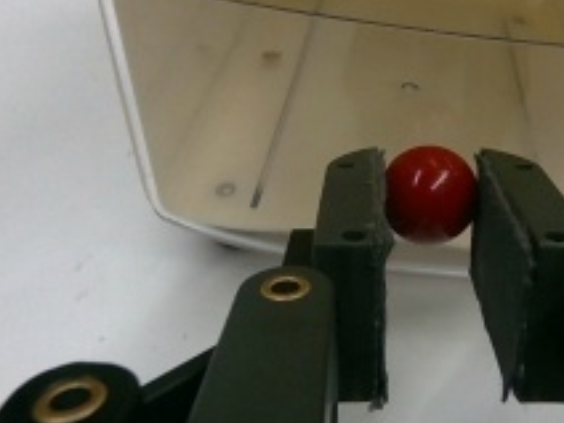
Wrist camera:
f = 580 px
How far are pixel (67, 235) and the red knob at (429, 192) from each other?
That's roughly 110mm.

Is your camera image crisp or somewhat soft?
Somewhat soft and low-resolution.

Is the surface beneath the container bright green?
No, it's whitish-grey.

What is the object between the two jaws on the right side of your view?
It is a shiny red ball.

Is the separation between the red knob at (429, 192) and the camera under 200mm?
Yes.

